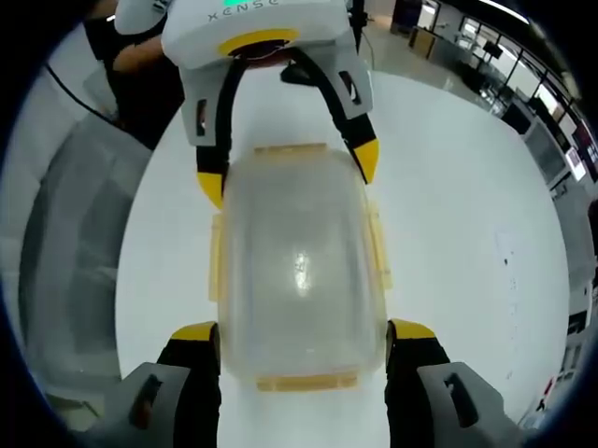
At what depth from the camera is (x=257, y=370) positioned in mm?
101

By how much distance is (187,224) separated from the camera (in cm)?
21.1

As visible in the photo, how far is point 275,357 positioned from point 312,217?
9.8 cm

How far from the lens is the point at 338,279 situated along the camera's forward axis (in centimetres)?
12.3

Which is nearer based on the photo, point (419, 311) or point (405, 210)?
point (419, 311)

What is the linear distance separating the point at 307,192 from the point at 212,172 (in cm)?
7.6

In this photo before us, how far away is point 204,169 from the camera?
0.439 ft

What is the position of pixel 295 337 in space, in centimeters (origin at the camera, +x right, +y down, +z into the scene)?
(-0.4, 6.7, 10.9)

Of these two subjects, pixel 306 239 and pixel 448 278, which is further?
pixel 448 278

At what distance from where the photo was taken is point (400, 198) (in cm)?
22.1

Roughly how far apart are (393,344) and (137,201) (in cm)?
35.0

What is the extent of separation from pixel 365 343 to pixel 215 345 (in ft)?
0.29

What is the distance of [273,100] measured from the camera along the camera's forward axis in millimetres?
299

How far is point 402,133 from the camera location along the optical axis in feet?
0.88

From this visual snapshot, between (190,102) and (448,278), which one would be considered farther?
(448,278)

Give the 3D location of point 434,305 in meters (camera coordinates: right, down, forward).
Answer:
(0.147, 0.085, 0.172)

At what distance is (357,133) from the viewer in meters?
0.12
